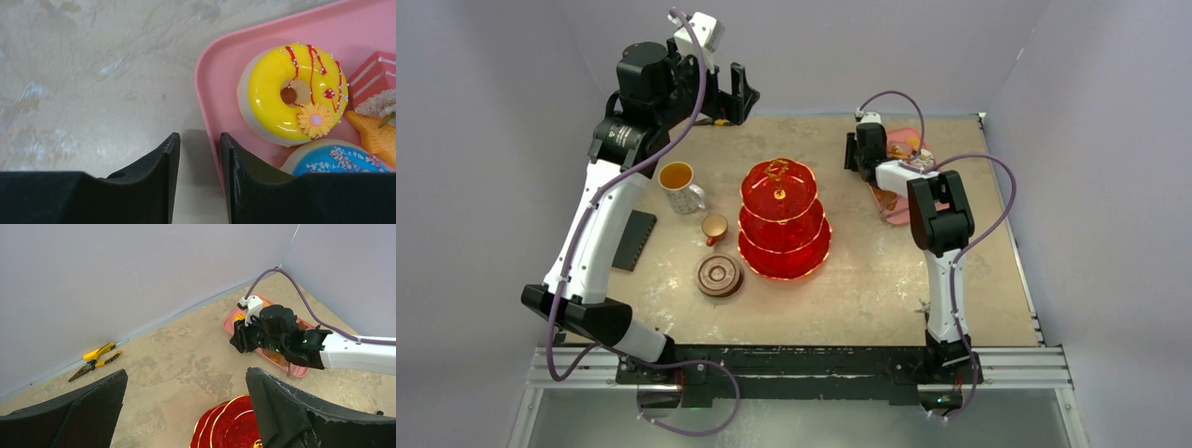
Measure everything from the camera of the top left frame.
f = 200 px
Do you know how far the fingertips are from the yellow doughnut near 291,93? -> Something like 0.070 meters.
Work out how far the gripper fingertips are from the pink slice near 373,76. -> roughly 0.117 meters
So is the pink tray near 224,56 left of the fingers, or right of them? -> Right, I think.
